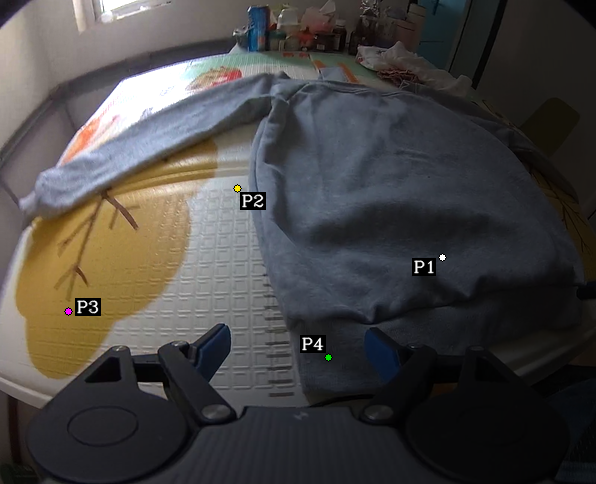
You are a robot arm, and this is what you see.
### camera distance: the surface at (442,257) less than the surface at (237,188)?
Yes.

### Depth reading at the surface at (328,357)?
19.4 centimeters.

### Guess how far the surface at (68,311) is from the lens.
23.2 centimeters.

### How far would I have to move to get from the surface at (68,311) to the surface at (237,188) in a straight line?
25.1 centimeters.

